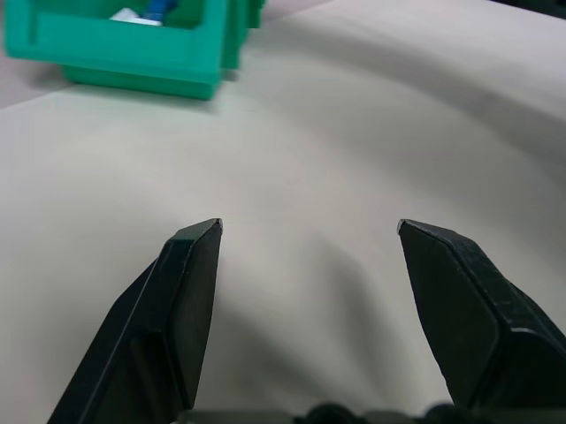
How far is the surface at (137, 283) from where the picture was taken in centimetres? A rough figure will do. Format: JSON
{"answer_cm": 7}
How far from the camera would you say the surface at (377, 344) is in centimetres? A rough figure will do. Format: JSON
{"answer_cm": 11}
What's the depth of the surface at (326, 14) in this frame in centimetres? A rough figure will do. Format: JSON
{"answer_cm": 34}
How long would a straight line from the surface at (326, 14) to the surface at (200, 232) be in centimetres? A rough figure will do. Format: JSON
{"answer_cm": 33}
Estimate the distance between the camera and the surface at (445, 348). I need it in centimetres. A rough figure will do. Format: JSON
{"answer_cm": 8}
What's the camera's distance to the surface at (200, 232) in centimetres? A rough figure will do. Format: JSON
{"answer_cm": 8}
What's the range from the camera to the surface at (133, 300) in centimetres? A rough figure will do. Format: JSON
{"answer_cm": 7}
